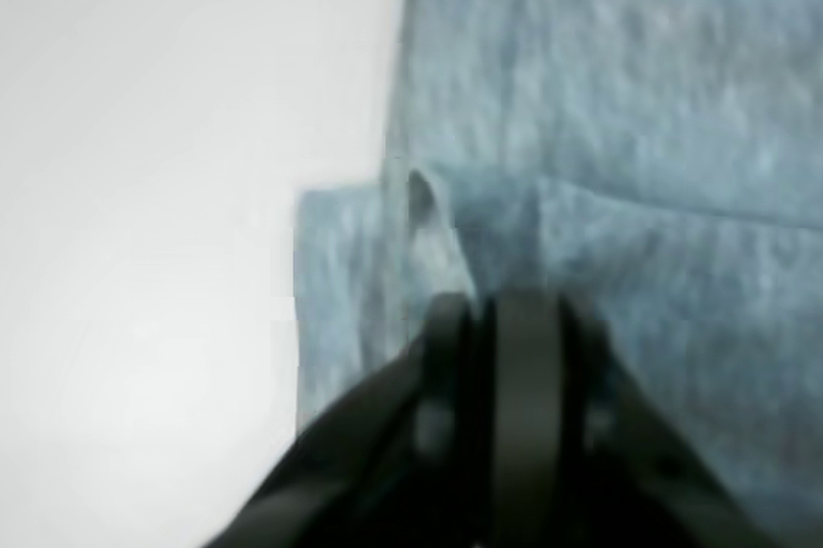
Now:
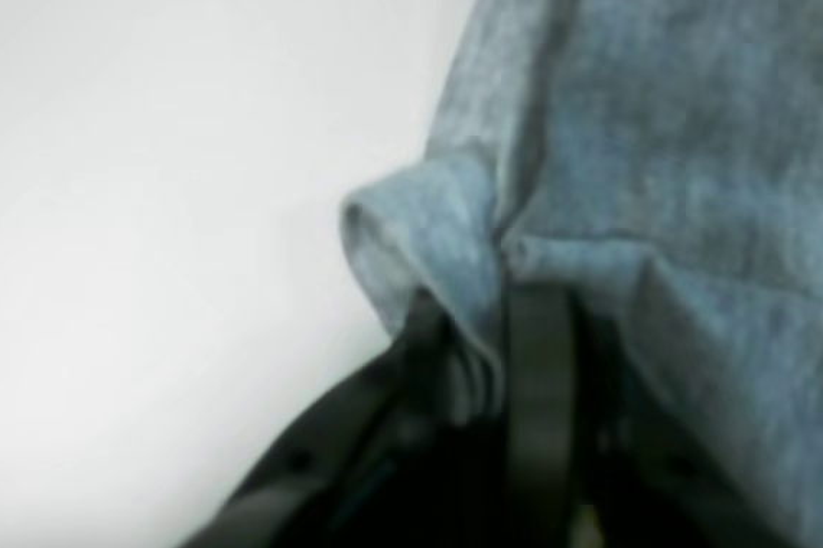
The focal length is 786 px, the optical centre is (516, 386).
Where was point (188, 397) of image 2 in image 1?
out of view
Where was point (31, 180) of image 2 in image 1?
out of view
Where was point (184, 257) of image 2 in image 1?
out of view
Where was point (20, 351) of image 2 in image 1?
out of view
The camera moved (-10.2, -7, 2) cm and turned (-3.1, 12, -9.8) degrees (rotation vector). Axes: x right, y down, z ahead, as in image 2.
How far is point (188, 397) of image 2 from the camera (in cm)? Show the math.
Match in image 1: out of view, so can't triangulate
Depth by eye ≈ 12.6 cm
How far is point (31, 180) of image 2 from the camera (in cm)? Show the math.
Match in image 1: out of view, so can't triangulate
Depth by eye ≈ 11.8 cm
